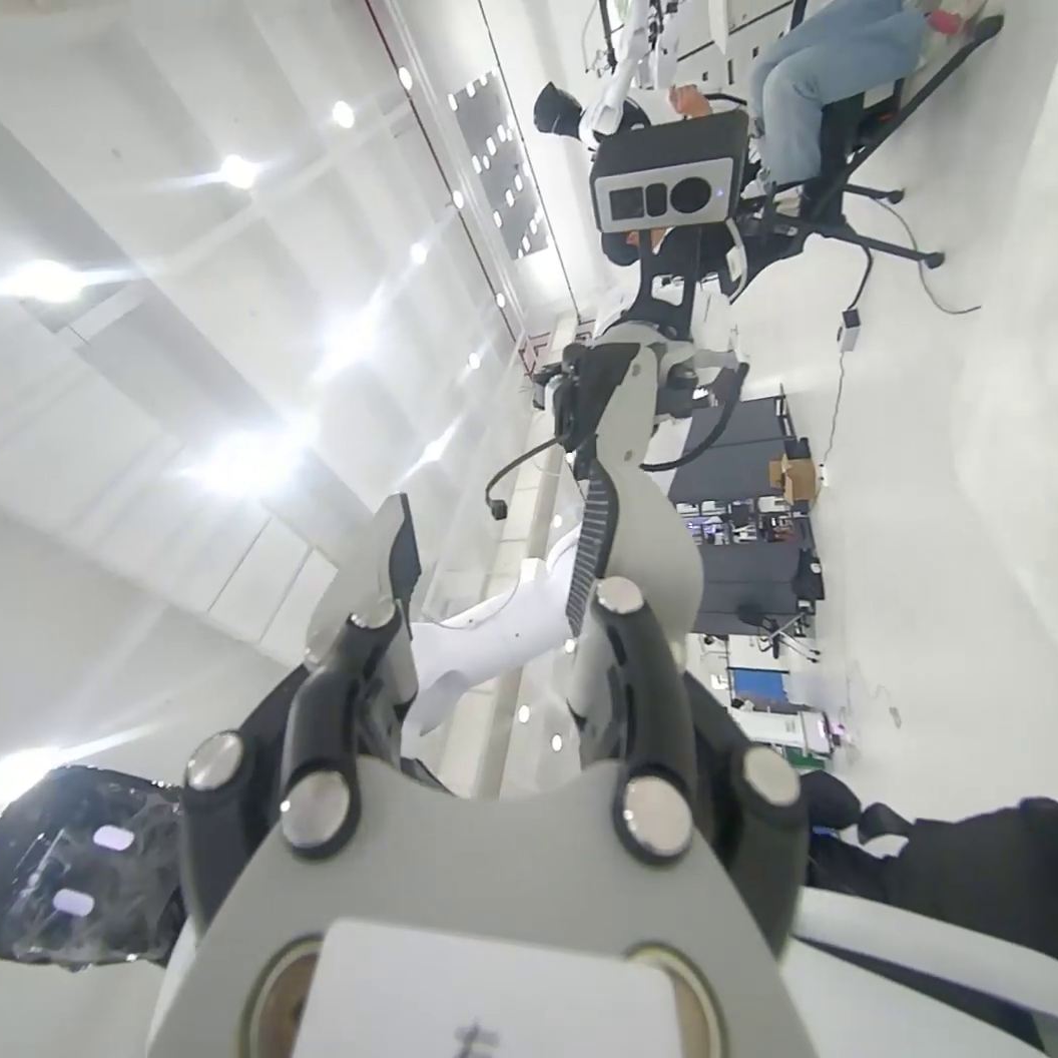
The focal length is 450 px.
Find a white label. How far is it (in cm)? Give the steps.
Location: (392, 993)
Edge pixels: (312, 989), (672, 989)
Apparent span = 672 - 312 = 360 px
True span: about 3.7 cm
Depth = focal length * true span / apparent span = 450 * 3.7 / 360 = 4.6 cm
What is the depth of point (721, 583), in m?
4.49
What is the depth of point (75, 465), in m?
3.15
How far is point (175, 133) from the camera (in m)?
3.50
